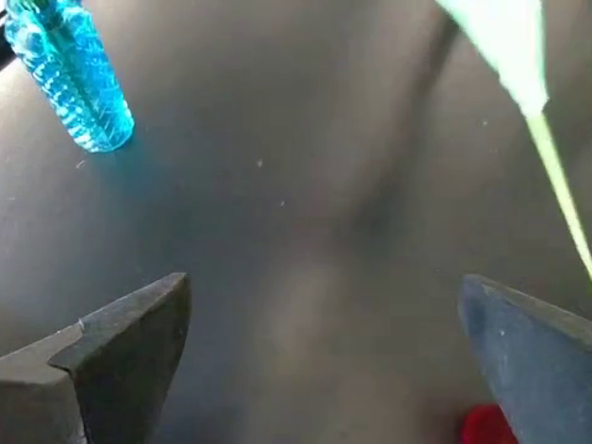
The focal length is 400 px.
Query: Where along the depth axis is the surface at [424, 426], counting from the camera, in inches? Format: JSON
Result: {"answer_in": 11.6}
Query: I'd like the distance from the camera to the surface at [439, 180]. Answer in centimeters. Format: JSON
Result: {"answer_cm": 38.1}
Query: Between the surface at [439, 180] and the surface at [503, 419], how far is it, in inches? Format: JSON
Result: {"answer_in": 8.1}
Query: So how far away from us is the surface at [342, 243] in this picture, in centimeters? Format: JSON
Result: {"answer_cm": 34.6}
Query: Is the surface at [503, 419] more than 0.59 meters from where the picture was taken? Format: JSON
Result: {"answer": false}
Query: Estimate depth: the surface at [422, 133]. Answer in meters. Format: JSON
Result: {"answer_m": 0.401}
